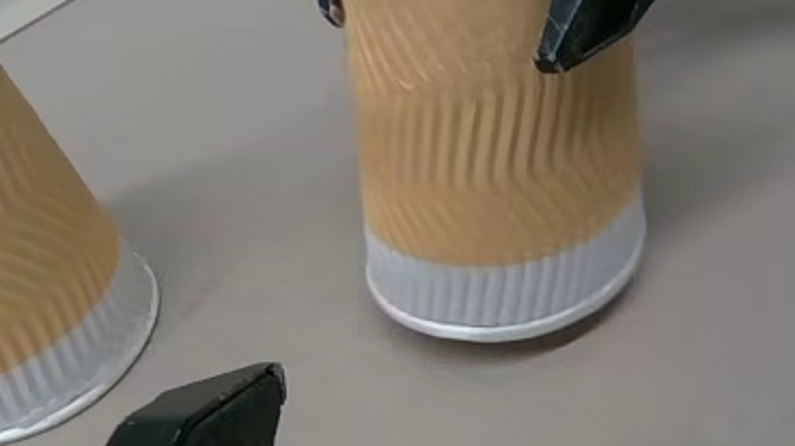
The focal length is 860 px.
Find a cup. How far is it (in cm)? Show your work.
Pixel: (503, 203)
Edges: (353, 102), (632, 76)
Apparent size = sqrt((632 - 353)**2 + (102 - 76)**2) = 280 px
Physical size ~ 5.7 cm
Depth = focal length * physical size / apparent size = 860 * 5.7 / 280 = 17.5 cm
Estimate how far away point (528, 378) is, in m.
0.19
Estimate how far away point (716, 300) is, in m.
0.20
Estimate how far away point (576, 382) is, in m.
0.18
